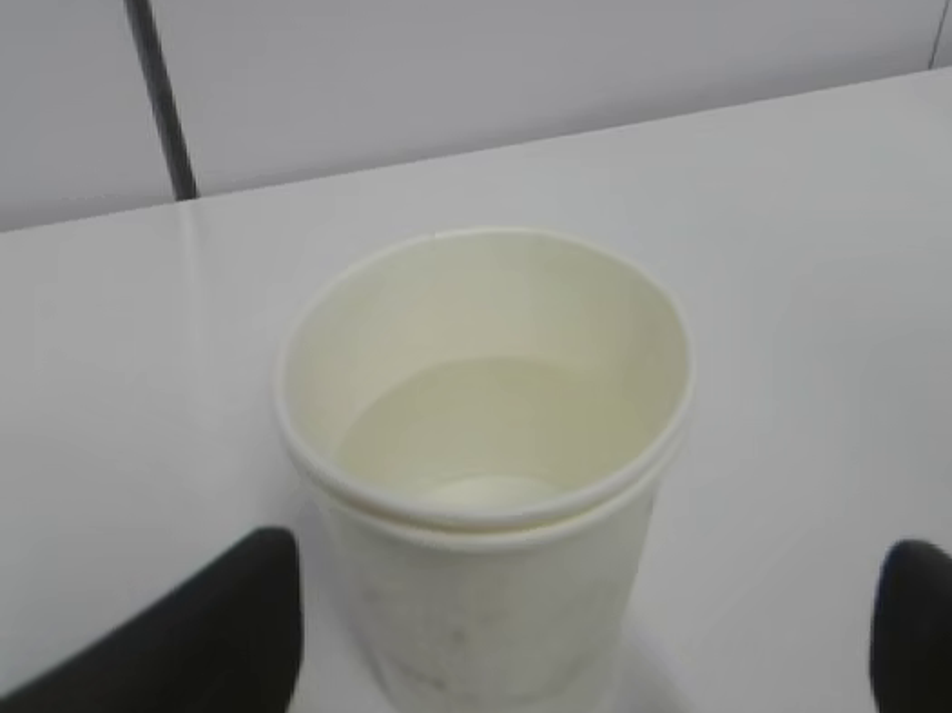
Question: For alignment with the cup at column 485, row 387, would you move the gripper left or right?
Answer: Going by the photo, left.

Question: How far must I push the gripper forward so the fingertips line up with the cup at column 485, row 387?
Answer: Around 7.9 cm forward.

